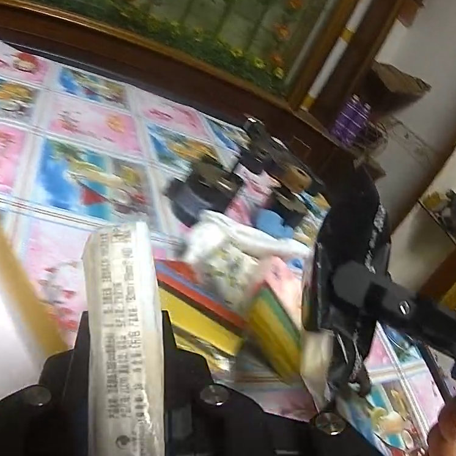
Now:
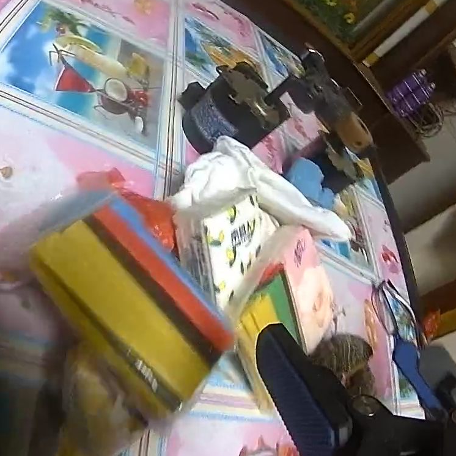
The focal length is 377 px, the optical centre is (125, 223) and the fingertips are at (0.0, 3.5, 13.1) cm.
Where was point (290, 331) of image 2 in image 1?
[285, 320]
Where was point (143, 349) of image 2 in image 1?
[206, 337]
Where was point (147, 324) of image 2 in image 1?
[199, 322]
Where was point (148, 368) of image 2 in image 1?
[213, 346]
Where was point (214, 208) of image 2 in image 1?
[211, 255]
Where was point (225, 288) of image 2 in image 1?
[234, 300]
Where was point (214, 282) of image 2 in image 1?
[226, 298]
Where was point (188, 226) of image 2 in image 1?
[200, 269]
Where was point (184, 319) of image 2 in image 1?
[220, 318]
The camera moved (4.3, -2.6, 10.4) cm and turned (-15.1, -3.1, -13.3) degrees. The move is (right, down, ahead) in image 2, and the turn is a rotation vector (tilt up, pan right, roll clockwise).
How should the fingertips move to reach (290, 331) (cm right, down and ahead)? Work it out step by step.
Same point in image 1: (285, 320)
Lens distortion: too large to triangulate
Depth ≈ 19.9 cm
Right of the camera ≈ 9.7 cm
Down from the camera ≈ 6.3 cm
From the fingertips = (right, down, depth) - fingertips = (9.7, 6.3, 19.9) - (0.0, 3.5, 13.1) = (9.7, 2.8, 6.8) cm
Would closing now pinch that exact spot? no
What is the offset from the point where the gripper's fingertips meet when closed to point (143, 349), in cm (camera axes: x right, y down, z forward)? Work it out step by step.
Same point in image 1: (206, 337)
Lens distortion: small
Without the rotation = (206, 337) rotated by (15.1, 3.1, 13.3) degrees = (207, 253)
Disparity in y = 253 - 349 = -96 px
Pixels from centre = 253 - 223 = 30 px
Depth = (focal length * move down - pixels from centre * move ahead) / disparity = (377 * (-2.6) - 30 * 10.4) / (-96) = (-980.2 - 312) / (-96) = -1292.2 / (-96) = 13.5 cm
Right of the camera ≈ 0.7 cm
Down from the camera ≈ 4.7 cm
From the fingertips = (right, down, depth) - fingertips = (0.7, 4.7, 13.5) - (0.0, 3.5, 13.1) = (0.7, 1.2, 0.4) cm
Would closing now pinch that exact spot? maybe
